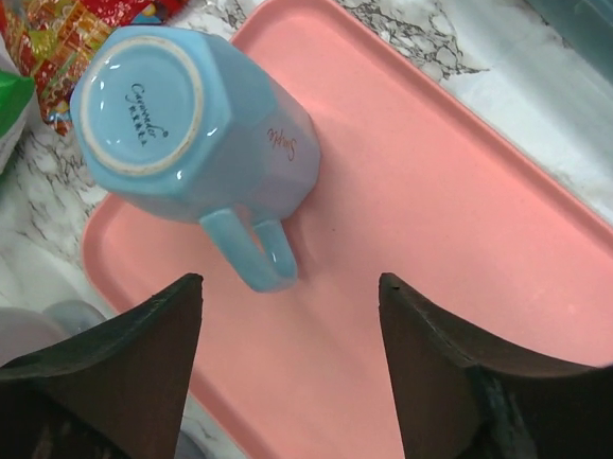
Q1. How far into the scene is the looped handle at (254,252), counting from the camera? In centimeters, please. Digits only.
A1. 17.2

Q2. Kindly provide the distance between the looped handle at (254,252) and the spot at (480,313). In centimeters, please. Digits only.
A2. 12.8

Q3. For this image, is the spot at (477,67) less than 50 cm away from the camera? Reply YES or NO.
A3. YES.

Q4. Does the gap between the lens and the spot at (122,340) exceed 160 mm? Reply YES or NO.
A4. NO.

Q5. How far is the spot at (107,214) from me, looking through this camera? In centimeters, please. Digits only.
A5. 26.2

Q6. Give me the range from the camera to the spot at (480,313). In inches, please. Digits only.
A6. 8.6

